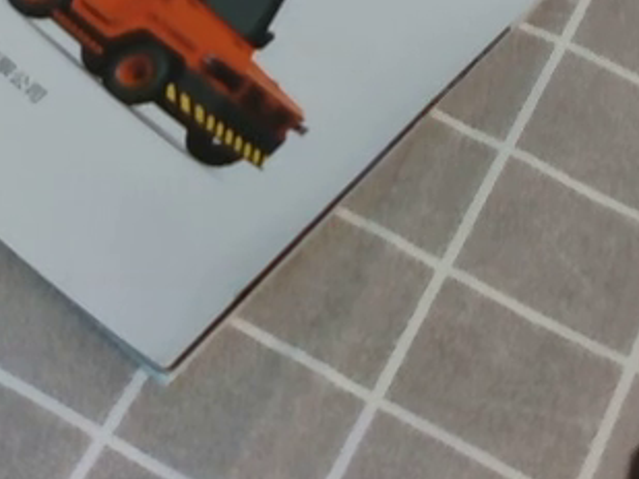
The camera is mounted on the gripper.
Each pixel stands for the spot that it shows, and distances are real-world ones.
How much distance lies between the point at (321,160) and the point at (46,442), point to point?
Around 9.7 cm.
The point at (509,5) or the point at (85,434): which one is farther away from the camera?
Probably the point at (509,5).
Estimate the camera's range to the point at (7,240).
28.4 cm, roughly.
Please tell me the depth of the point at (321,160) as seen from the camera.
Looks like 31.1 cm.
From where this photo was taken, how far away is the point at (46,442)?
Roughly 26.9 cm from the viewpoint.
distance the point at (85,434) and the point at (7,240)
Best guess: 4.9 cm.
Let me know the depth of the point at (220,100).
Close to 31.3 cm.
